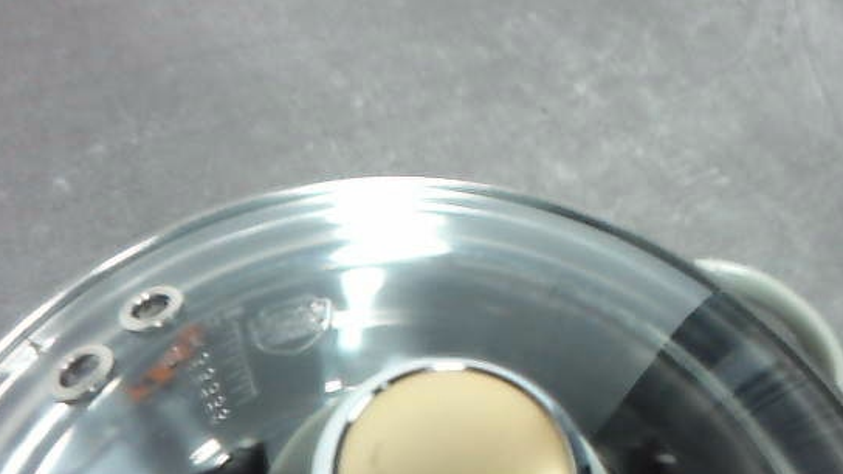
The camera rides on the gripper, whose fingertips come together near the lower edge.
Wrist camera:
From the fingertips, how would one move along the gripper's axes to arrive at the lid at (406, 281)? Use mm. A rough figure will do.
13 millimeters left / 7 millimeters up / 92 millimeters forward

